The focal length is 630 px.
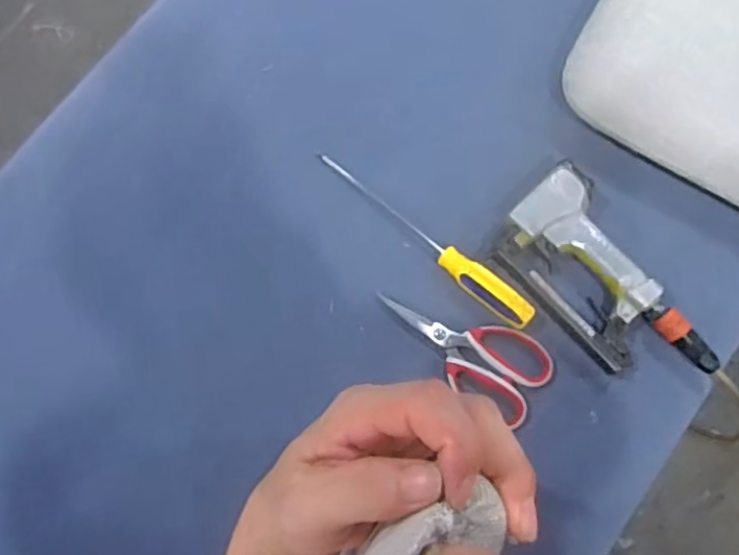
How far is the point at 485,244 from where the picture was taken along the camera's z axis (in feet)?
2.243

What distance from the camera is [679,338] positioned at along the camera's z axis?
0.654 metres

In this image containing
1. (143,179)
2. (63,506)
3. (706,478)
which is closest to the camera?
(63,506)

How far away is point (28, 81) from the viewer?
1523mm

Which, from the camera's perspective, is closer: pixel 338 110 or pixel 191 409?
pixel 191 409

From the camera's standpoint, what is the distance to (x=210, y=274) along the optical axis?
67.6 cm

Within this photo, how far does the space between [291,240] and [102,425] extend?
0.896ft

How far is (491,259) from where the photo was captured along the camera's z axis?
682mm

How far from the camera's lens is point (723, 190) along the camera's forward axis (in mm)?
672

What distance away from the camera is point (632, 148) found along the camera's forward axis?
68.9 centimetres

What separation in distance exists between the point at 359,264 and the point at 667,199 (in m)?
0.338

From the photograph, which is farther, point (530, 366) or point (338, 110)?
point (338, 110)

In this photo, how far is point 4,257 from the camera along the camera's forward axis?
67.7 cm

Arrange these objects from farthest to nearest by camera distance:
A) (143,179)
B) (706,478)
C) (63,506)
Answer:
(706,478) → (143,179) → (63,506)

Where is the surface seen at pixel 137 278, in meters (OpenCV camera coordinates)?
(-0.245, 0.001, 0.661)

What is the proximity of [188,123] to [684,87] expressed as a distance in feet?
1.743

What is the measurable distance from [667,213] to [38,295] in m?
0.678

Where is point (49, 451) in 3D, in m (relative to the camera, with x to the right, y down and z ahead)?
(-0.325, 0.176, 0.628)

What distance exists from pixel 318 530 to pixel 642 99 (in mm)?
580

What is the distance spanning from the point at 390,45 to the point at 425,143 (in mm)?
132

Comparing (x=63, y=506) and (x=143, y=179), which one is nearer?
(x=63, y=506)

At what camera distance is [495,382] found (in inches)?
25.52

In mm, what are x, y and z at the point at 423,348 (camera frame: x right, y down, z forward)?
(56, 74, 659)
